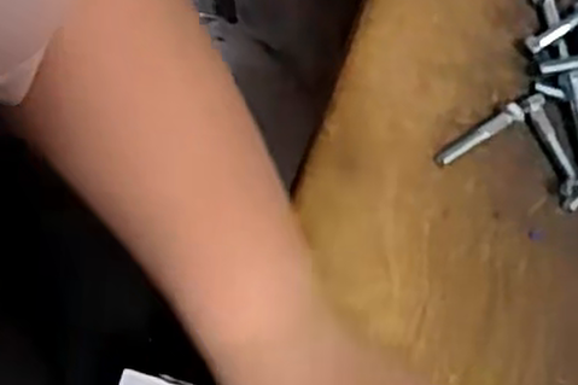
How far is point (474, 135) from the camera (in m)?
0.408
